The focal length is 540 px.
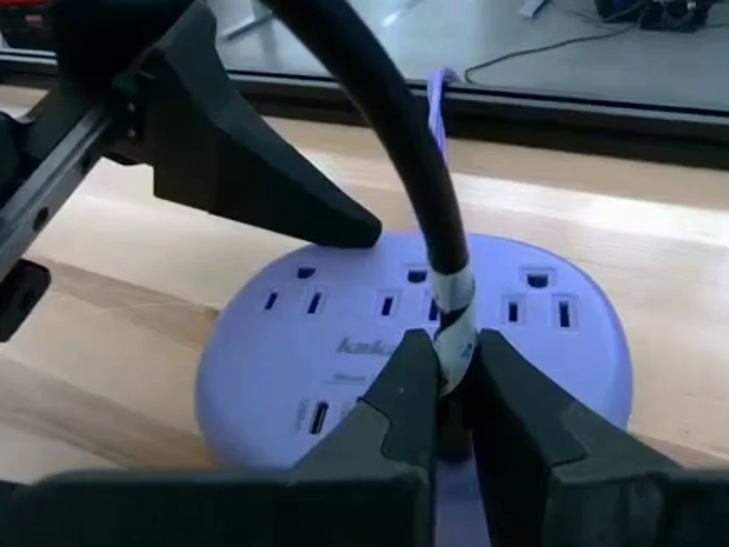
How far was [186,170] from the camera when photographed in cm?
17.1

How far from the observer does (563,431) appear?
2.54 inches

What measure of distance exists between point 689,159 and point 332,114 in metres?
0.18

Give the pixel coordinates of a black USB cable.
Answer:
(406, 150)

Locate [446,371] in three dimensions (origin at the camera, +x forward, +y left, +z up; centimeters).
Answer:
(9.3, -1.4, -1.7)

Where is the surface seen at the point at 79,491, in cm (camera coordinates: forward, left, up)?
(3.5, 1.8, -1.4)

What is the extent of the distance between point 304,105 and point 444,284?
249 millimetres

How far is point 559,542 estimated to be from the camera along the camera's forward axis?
0.181ft

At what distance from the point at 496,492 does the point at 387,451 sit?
0.091 ft

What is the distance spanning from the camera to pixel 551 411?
0.07 m

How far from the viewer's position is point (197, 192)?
174 mm

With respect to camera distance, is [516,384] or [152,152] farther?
[152,152]

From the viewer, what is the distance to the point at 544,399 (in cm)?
7.3

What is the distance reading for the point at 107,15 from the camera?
0.15 meters

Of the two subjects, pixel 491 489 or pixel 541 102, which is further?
pixel 541 102

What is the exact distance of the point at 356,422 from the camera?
0.223 ft

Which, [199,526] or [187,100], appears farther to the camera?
[187,100]
